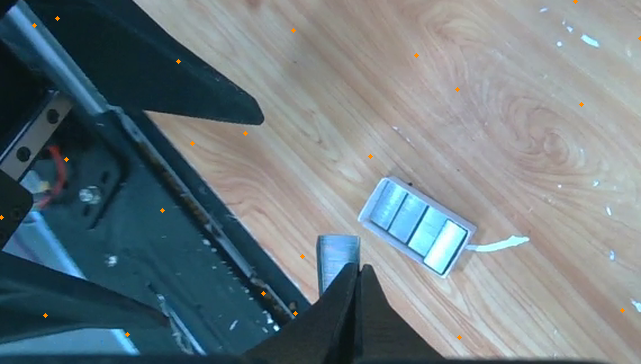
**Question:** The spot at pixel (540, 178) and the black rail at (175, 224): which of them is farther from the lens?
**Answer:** black rail at (175, 224)

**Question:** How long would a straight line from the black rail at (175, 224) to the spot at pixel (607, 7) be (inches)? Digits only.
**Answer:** 11.7

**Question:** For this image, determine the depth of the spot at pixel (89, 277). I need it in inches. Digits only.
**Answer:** 15.9

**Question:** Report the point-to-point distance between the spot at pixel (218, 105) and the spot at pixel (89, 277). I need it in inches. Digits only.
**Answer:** 10.8

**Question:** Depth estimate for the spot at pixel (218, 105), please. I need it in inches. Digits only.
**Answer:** 7.8

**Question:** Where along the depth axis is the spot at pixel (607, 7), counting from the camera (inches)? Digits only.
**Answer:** 8.2

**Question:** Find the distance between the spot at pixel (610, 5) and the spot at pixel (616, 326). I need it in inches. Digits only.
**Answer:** 5.9

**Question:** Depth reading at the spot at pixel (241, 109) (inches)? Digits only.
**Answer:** 7.7

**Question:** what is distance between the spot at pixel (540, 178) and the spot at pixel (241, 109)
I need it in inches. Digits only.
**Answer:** 5.7

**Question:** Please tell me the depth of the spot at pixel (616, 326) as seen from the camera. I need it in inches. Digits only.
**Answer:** 8.3

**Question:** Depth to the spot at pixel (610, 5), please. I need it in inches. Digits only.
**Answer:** 8.2

